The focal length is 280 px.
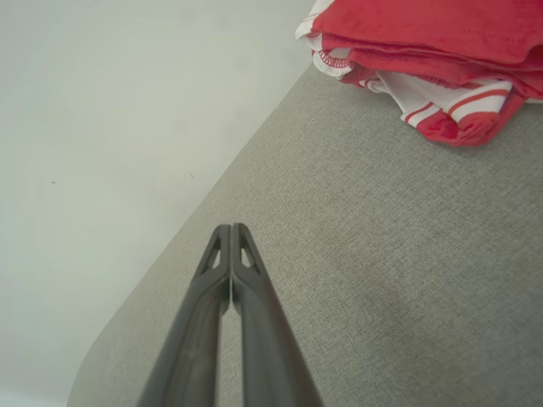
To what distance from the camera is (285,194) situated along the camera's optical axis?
0.292 metres

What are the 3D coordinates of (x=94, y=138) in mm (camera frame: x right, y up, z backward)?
(-370, 136, -541)

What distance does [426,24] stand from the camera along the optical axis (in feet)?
0.533

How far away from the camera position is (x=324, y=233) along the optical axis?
226 millimetres

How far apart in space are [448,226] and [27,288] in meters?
0.945

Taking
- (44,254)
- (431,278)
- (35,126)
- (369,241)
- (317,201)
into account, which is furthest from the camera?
(44,254)

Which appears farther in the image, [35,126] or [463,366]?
[35,126]

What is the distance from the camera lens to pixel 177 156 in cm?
60.4

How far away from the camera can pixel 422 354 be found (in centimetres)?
14.6

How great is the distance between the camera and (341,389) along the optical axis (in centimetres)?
16.5

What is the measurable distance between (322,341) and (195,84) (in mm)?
521

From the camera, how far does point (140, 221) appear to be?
0.660 metres

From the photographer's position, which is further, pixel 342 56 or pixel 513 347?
pixel 342 56

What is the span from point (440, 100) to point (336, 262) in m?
0.125

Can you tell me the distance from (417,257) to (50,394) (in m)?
1.363

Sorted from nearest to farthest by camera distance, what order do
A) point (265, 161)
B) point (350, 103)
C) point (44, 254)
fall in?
point (350, 103), point (265, 161), point (44, 254)

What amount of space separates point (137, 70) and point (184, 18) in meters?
0.131

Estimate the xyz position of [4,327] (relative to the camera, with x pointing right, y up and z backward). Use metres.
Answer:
(-0.796, -0.372, -0.721)

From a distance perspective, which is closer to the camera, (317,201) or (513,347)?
(513,347)

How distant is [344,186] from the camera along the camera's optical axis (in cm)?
23.6

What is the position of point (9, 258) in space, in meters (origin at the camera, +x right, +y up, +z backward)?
(-0.664, -0.140, -0.621)

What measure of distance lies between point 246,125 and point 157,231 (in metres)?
0.349

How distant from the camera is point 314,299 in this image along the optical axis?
20.3cm
